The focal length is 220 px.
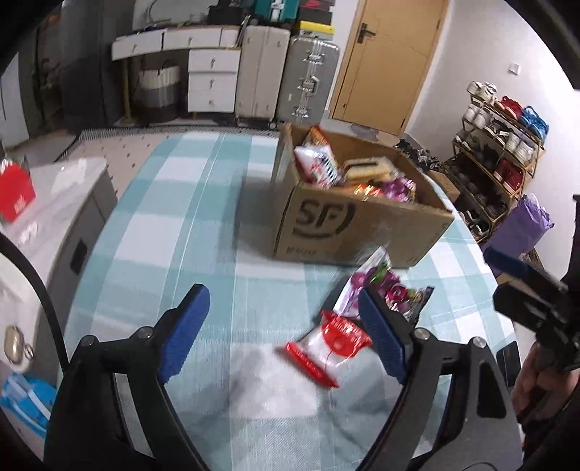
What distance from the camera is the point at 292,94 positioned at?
155.1cm

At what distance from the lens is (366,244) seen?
26.2cm

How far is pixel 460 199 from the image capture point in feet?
5.040

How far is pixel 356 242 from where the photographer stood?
259 millimetres

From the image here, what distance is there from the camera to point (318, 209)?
22.1 cm

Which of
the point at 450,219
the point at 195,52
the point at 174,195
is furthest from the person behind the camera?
the point at 195,52

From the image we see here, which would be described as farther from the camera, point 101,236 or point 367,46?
point 367,46

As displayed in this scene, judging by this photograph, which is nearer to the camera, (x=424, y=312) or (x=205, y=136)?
(x=424, y=312)

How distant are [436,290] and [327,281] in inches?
8.45

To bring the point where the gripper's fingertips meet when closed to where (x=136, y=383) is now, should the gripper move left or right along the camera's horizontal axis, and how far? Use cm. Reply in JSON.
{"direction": "left", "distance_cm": 4.5}

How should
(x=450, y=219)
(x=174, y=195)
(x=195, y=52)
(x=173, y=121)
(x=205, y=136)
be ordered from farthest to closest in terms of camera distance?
1. (x=173, y=121)
2. (x=195, y=52)
3. (x=205, y=136)
4. (x=174, y=195)
5. (x=450, y=219)

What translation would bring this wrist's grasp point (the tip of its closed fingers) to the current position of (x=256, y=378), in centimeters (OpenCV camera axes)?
(-2.7, 11.5, 5.7)

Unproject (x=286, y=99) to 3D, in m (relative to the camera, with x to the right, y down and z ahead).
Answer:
(0.020, -1.038, 1.586)

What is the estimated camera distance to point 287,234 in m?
0.250

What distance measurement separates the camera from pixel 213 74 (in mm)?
1351

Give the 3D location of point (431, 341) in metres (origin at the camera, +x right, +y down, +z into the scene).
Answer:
(0.057, 0.043, 0.065)

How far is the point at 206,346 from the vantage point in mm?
200

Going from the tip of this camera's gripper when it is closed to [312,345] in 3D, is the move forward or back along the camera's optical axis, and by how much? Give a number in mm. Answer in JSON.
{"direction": "forward", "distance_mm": 65}

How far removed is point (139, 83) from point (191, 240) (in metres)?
1.882

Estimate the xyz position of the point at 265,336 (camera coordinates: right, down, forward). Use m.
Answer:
(-0.019, 0.115, 0.219)

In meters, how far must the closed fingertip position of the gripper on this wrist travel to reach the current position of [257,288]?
0.132

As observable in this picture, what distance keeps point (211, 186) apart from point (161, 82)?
5.471ft

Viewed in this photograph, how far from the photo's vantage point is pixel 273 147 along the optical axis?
49.0 cm

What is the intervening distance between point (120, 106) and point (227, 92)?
111.8 cm

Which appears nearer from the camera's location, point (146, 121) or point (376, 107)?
point (146, 121)

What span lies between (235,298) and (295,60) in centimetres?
174.8

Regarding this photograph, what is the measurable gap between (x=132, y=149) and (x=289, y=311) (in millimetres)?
1717
